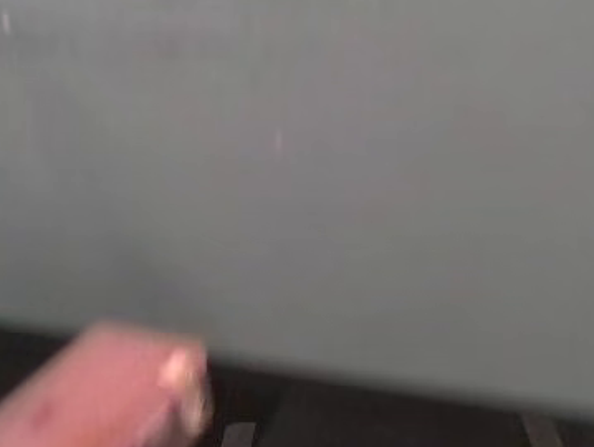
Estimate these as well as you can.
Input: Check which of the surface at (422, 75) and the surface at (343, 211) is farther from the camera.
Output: surface at (343, 211)
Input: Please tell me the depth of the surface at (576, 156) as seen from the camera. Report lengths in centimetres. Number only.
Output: 57.7
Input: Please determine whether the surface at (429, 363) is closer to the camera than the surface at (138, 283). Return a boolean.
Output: True
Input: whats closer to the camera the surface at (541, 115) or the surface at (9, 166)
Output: surface at (541, 115)
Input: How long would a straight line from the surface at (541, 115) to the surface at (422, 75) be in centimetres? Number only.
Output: 11.5
